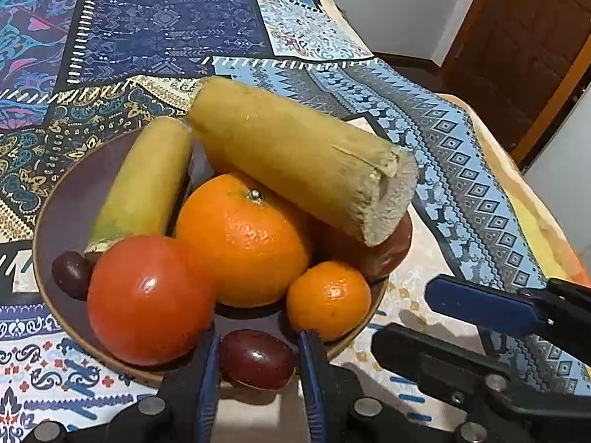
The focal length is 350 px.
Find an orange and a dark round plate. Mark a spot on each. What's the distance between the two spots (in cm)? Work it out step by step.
Orange: pixel (330, 300), depth ≈ 13.2 cm
Dark round plate: pixel (72, 208), depth ≈ 17.5 cm
Offset across the image ≈ 13.9 cm
Depth offset = 17.5 − 13.2 = 4.3 cm
Total distance = √(offset across the image² + depth offset²) = √(13.9² + 4.3²) = 14.5 cm
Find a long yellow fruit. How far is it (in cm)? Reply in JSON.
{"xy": [139, 202], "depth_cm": 15.8}
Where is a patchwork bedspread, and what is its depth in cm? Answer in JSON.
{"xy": [72, 37], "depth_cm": 27.8}
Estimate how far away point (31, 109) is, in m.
0.238
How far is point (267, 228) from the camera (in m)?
0.141
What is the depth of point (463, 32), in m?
1.542
